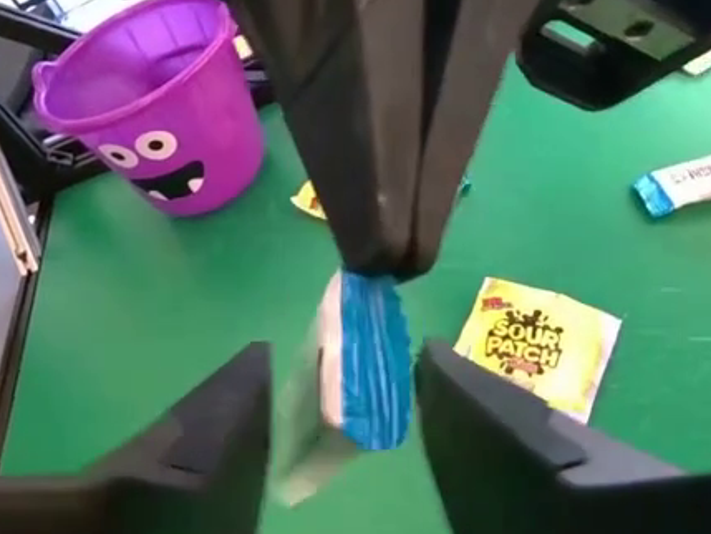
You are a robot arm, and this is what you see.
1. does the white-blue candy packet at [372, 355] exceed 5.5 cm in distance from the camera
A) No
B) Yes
B
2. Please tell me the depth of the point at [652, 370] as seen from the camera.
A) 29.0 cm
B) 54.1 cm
A
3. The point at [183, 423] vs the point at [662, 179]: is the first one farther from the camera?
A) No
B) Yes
A
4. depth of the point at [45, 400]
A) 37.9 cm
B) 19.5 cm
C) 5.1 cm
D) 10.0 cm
A
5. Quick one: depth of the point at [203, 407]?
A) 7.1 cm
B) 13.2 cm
A
